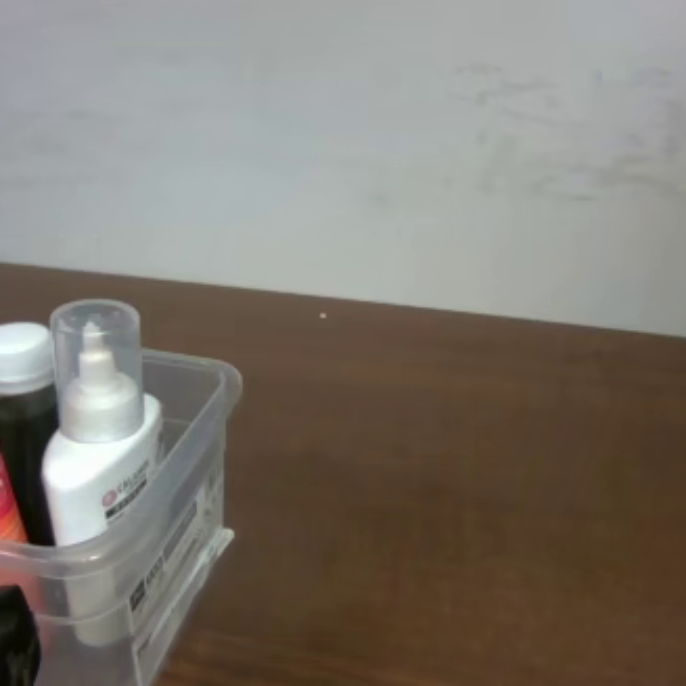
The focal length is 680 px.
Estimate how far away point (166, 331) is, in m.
0.557
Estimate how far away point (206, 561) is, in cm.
30.9
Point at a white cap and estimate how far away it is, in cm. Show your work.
Position in the image: (17, 344)
Opposite edges: (12, 325), (21, 392)
Size in pixels = sqrt((21 - 12)^2 + (392 - 325)^2) = 68 px
True size: about 2.8 cm
Depth = focal length * true size / size in pixels = 680 * 2.8 / 68 = 28.0 cm
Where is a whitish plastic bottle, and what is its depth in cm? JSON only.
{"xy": [101, 461], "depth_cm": 24.5}
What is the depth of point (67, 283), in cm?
63.5
